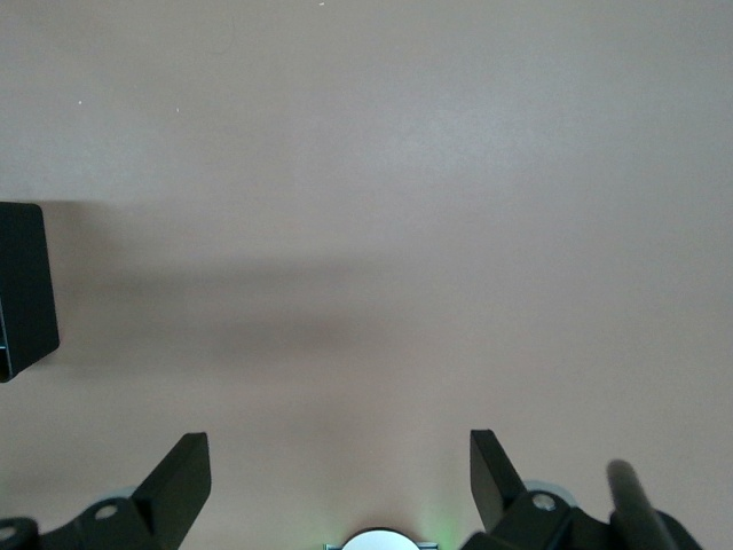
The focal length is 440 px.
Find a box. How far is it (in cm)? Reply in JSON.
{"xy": [26, 288], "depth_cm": 59.8}
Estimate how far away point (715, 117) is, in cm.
58.1
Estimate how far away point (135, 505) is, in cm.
11.1
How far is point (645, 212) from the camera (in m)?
0.608
